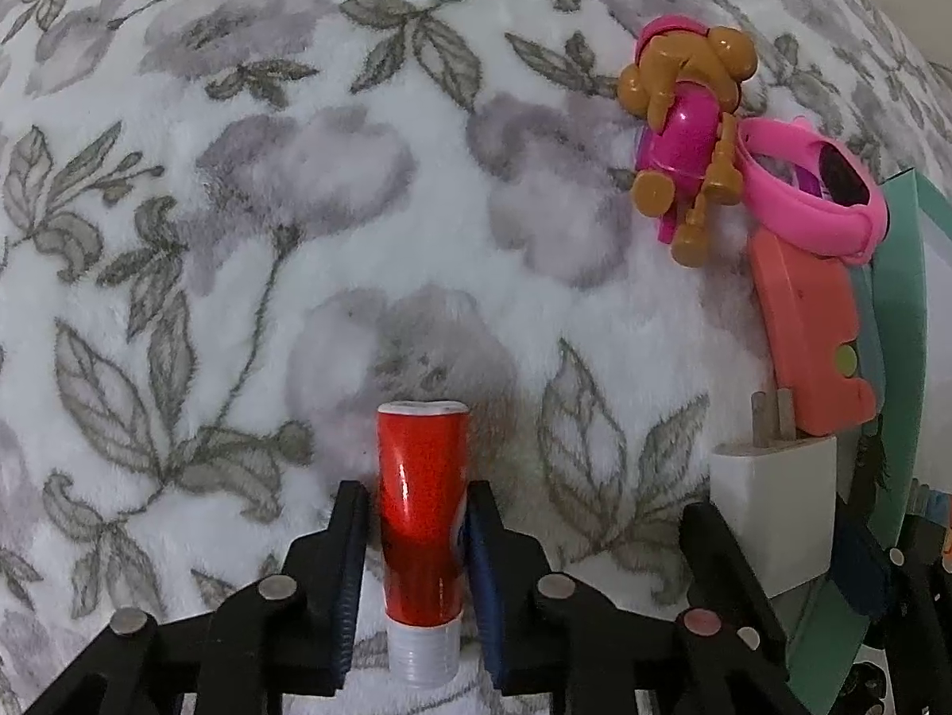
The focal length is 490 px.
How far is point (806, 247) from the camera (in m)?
0.10
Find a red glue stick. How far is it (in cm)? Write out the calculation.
Position in the image: (421, 440)
Endpoints: (382, 544), (457, 544)
Size in pixels = 457 - 382 = 75 px
Actual size ~ 1.7 cm
Depth = focal length * actual size / size in pixels = 490 * 1.7 / 75 = 11.1 cm
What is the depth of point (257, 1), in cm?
13.7
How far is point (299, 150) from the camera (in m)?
0.13
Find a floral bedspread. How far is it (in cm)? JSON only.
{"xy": [232, 141], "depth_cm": 13.3}
